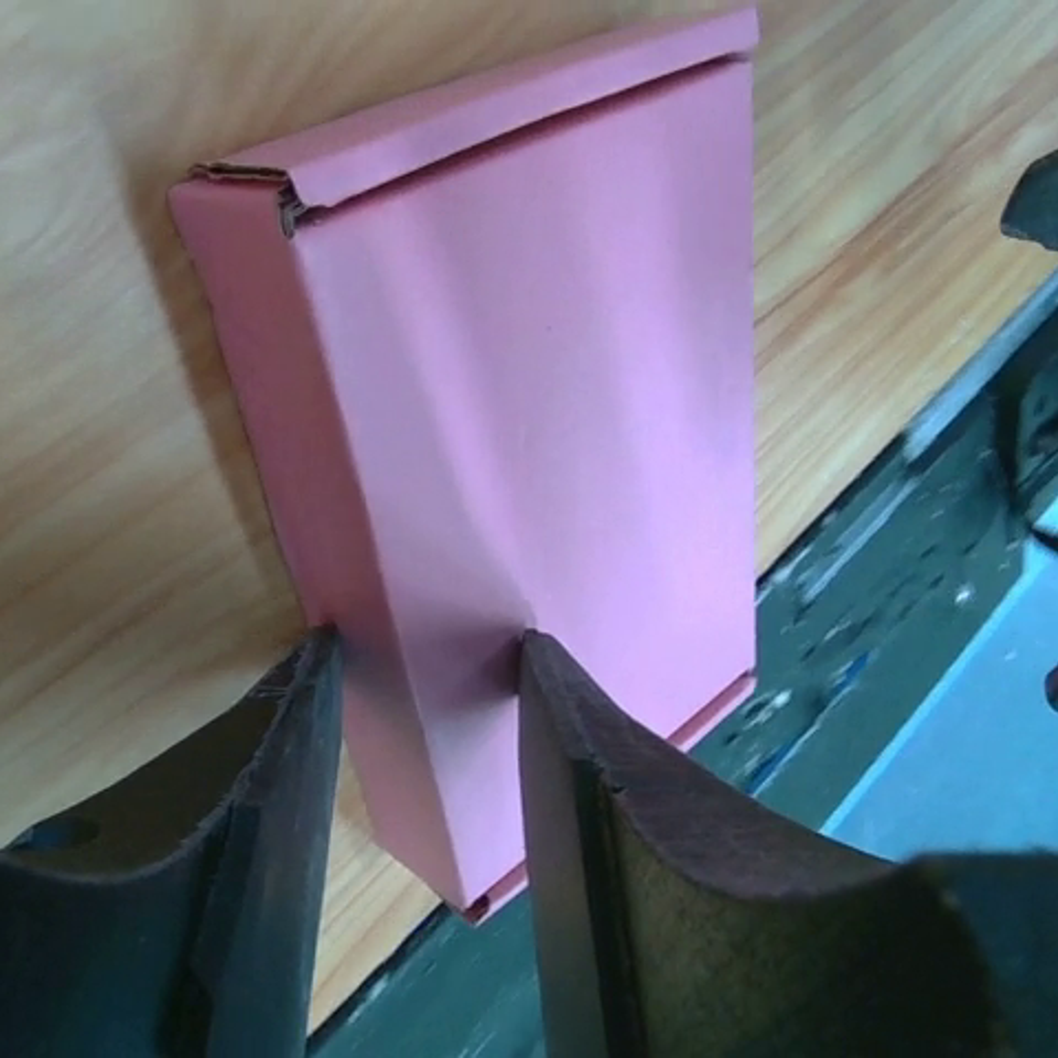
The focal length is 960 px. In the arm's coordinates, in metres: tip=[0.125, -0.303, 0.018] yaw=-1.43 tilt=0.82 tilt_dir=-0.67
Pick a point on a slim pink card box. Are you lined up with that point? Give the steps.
Slim pink card box: pixel (474, 252)
Spot straight below the gripper: (427, 649)
Gap right in the image ≈ -0.003 m
Gap up in the image ≈ 0.061 m
Image right, in the arm's axes = (cos(yaw), sin(yaw)) = (cos(-1.43), sin(-1.43)) = (0.140, -0.990)
Image up, in the arm's axes = (-sin(yaw), cos(yaw)) = (0.990, 0.140)
Move = gap right × image right + gap up × image up = -0.003 × (0.140, -0.990) + 0.061 × (0.990, 0.140) = (0.060, 0.012) m
Target = tip + move = (0.125, -0.303) + (0.060, 0.012) = (0.185, -0.291) m
Length of the move = √(0.060² + 0.012²) = 0.061 m
Lined up (within 0.02 m)? 0.061 ≥ 0.02, so no
